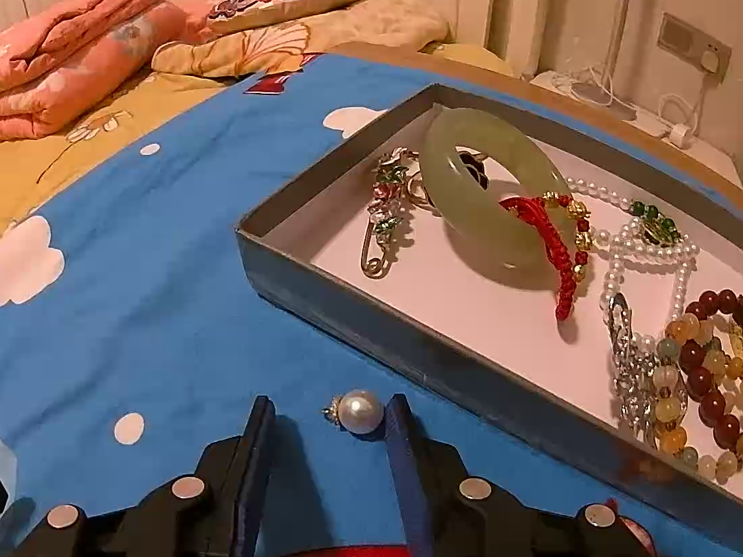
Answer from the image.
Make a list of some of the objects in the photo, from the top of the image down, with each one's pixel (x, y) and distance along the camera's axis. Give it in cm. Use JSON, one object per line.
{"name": "jade bangle", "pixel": [473, 211], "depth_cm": 14.1}
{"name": "red braided bracelet", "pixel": [531, 211], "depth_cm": 13.7}
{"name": "white pearl necklace", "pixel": [623, 247], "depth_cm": 16.5}

